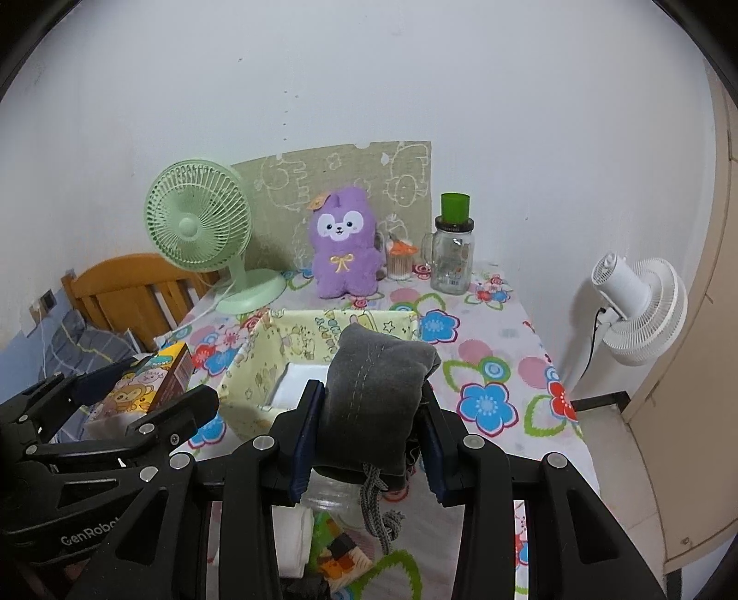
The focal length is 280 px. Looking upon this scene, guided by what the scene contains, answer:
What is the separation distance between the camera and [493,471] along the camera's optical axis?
0.061 meters

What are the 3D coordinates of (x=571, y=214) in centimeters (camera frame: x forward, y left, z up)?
(53.0, -50.2, 24.8)

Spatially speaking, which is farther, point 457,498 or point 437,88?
point 437,88

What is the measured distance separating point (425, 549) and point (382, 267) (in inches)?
20.90

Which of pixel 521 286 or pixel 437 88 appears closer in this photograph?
pixel 437 88

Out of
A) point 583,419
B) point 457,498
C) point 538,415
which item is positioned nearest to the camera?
point 457,498

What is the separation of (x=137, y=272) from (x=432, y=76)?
37.46 inches

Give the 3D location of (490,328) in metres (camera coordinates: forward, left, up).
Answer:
(0.442, -0.205, -0.020)

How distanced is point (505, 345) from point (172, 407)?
43.0cm

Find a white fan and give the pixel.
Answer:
(641,300)

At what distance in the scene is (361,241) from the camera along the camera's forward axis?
524mm

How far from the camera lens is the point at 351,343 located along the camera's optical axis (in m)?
0.110

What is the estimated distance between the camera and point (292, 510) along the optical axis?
0.199 m

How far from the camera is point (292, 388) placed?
36.7cm

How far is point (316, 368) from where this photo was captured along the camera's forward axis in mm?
389

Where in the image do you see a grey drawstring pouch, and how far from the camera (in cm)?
(373,393), 9.5 cm

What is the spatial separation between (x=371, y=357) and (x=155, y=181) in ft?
1.633

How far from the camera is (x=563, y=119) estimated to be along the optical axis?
40.3cm

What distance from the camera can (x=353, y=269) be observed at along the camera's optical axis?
0.524 metres
